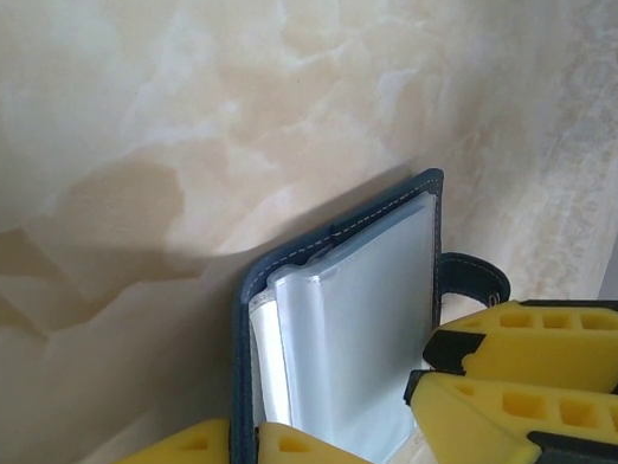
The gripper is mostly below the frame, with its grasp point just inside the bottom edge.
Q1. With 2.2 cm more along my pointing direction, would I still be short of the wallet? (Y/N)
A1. Y

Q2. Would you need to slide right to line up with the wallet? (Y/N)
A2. Y

